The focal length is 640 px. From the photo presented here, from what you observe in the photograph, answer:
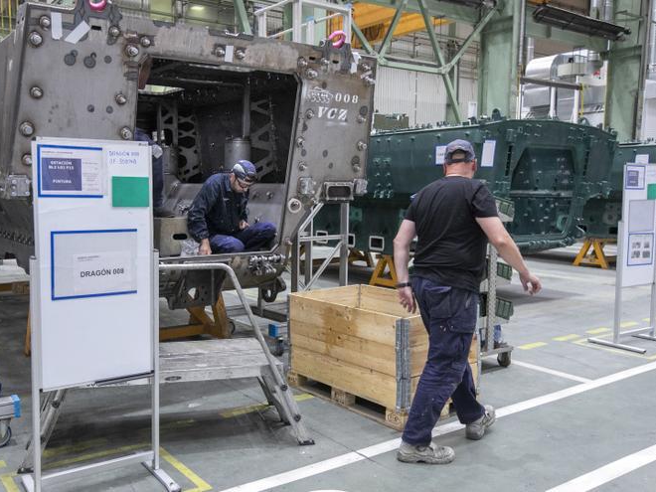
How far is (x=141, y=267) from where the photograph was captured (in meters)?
3.53

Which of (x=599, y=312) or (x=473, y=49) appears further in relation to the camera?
(x=473, y=49)

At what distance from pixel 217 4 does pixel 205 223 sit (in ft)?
53.3

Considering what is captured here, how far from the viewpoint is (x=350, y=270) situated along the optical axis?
1280cm

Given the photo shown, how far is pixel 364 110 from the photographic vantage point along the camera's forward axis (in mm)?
6075

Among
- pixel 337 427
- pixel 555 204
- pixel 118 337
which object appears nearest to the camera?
pixel 118 337

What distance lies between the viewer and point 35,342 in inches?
124

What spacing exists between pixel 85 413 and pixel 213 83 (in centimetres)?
430

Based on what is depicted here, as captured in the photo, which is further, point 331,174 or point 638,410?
point 331,174

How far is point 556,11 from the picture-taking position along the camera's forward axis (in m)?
16.7

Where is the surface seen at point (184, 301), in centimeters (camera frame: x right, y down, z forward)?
(-129, 50, 564)

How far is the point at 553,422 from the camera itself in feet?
15.6

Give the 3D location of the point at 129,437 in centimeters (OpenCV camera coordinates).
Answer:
(-137, 132, 431)

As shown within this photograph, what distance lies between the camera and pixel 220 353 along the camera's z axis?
439cm

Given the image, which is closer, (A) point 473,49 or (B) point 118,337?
(B) point 118,337

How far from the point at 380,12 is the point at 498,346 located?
497 inches

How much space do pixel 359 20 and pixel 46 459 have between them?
50.8 ft

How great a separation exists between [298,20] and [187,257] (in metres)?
2.63

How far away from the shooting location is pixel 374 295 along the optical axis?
5590mm

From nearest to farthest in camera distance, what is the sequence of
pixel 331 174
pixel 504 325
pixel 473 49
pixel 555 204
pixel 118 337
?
pixel 118 337 < pixel 331 174 < pixel 504 325 < pixel 555 204 < pixel 473 49

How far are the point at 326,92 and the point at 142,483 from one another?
364 centimetres

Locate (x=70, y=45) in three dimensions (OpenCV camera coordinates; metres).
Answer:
(-1.81, -1.41, 4.37)

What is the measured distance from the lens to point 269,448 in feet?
13.6
